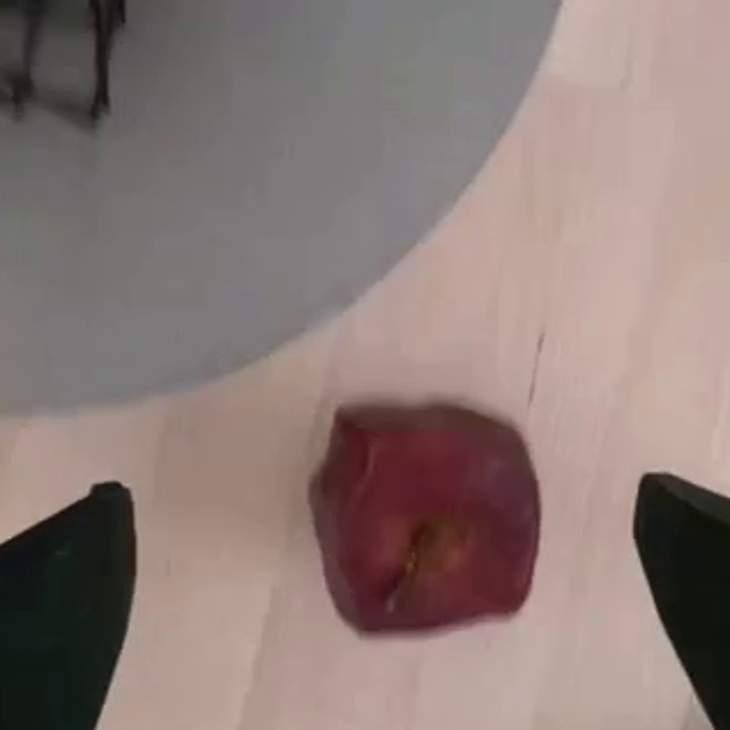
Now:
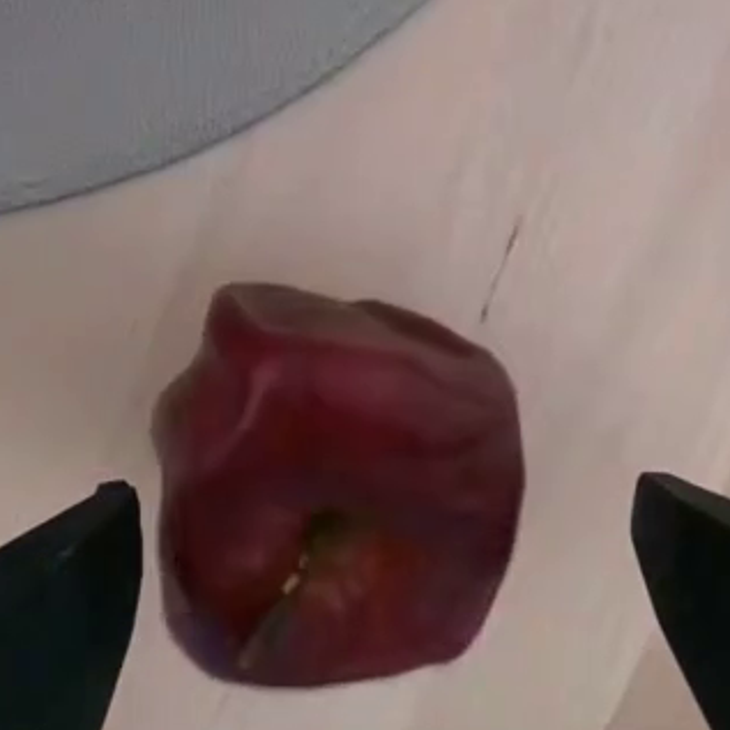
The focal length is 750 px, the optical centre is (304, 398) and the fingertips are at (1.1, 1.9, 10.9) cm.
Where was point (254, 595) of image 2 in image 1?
[388, 576]
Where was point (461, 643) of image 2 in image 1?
[519, 594]
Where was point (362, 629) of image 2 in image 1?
[454, 591]
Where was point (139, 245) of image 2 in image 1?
[289, 388]
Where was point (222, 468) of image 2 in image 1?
[360, 504]
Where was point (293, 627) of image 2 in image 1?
[413, 593]
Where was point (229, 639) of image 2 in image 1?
[377, 601]
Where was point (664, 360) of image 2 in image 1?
[666, 413]
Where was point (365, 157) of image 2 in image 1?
[429, 310]
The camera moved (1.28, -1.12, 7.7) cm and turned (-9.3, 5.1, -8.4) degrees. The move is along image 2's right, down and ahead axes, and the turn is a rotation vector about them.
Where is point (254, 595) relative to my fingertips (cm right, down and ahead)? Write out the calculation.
In image 1: (388, 576)
Lens distortion: small
With the camera's turn undone = (388, 576) rotated by (9.3, -5.1, 8.4) degrees = (302, 456)
Disparity in y = 456 - 595 = -139 px
Pixels from centre = 456 - 398 = 58 px
Depth = (focal length · move down - pixels from centre · move ahead) / disparity = (750 · (-1.12) - 58 · 7.7) / (-139) = (-840 - 446.6) / (-139) = -1286.6 / (-139) = 9.3 cm
Right of the camera = (x - centre x) · depth / focal length = (254 - 304) · 9.3 / 750 = -0.6 cm
Down from the camera = (y - centre y) · depth / focal length = (595 - 398) · 9.3 / 750 = 2.4 cm
Offset = (right, down, depth) - fingertips = (-0.6, 2.4, 9.3) - (1.1, 1.9, 10.9) = (-1.7, 0.5, -1.6) cm
Between the fingers? yes
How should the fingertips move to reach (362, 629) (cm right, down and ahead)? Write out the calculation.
In image 1: (454, 591)
Lens distortion: small
With the camera's turn undone = (454, 591) rotated by (9.3, -5.1, 8.4) degrees = (363, 478)
Disparity in y = 478 - 629 = -151 px
Pixels from centre = 478 - 398 = 80 px
Depth = (focal length · move down - pixels from centre · move ahead) / disparity = (750 · (-1.12) - 80 · 7.7) / (-151) = (-840 - 616) / (-151) = -1456 / (-151) = 9.6 cm
Right of the camera = (x - centre x) · depth / focal length = (362 - 304) · 9.6 / 750 = 0.7 cm
Down from the camera = (y - centre y) · depth / focal length = (629 - 398) · 9.6 / 750 = 3.0 cm
Offset = (right, down, depth) - fingertips = (0.7, 3.0, 9.6) - (1.1, 1.9, 10.9) = (-0.4, 1.1, -1.3) cm
Between the fingers? yes
